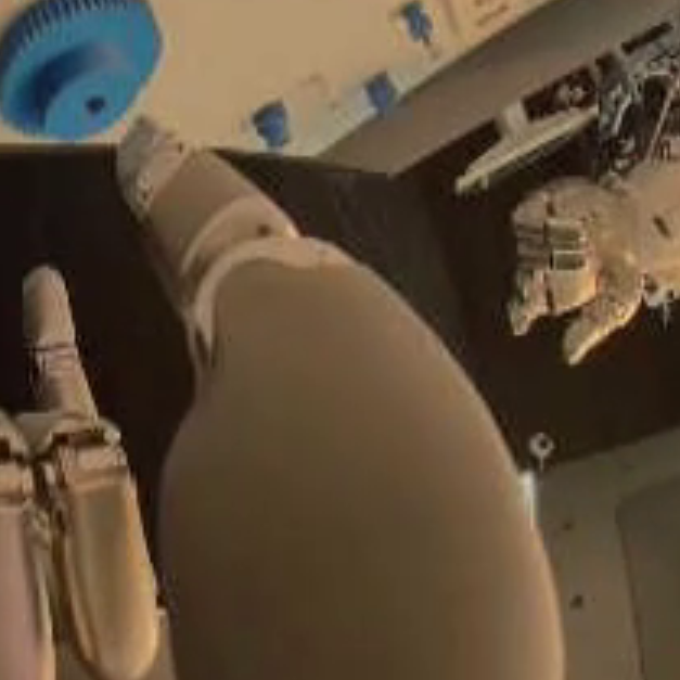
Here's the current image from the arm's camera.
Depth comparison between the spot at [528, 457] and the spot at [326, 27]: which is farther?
Of the spot at [528, 457] and the spot at [326, 27], the more remote from the camera is the spot at [528, 457].
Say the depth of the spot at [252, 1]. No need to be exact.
Looking through the camera, the spot at [252, 1] is about 153 mm away.
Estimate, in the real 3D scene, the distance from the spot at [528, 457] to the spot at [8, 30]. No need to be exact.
Going straight from the spot at [528, 457] to the spot at [8, 30] covers 3082 mm.
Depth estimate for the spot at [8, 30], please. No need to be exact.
Measured from the camera, the spot at [8, 30] is 89 mm away.
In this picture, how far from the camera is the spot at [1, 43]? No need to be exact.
The z-distance from the camera to the spot at [1, 43] is 91 mm.
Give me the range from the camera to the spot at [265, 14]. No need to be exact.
The depth of the spot at [265, 14] is 169 mm.
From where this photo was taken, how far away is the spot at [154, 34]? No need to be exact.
Measured from the camera, the spot at [154, 34] is 128 mm away.
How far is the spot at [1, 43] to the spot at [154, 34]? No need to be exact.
The estimated distance from the spot at [154, 34] to the spot at [1, 43] is 52 mm.
